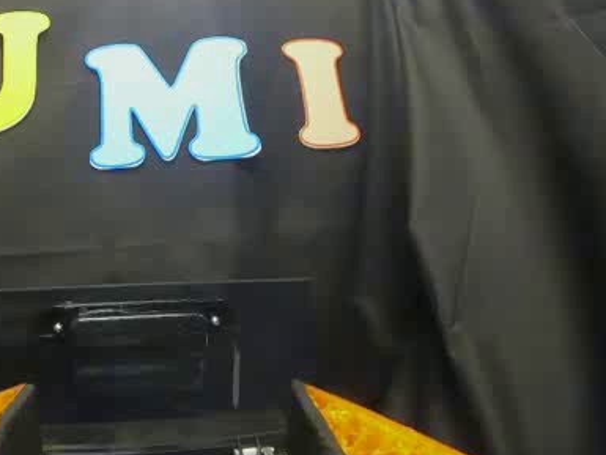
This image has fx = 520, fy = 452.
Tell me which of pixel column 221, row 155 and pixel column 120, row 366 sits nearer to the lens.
pixel column 120, row 366

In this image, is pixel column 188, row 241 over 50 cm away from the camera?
yes

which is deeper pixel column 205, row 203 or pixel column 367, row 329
pixel column 367, row 329

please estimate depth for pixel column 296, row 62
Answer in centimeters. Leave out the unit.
112.8

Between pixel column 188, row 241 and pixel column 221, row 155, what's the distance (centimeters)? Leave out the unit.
21.7

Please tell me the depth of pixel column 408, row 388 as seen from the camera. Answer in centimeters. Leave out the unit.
118.6

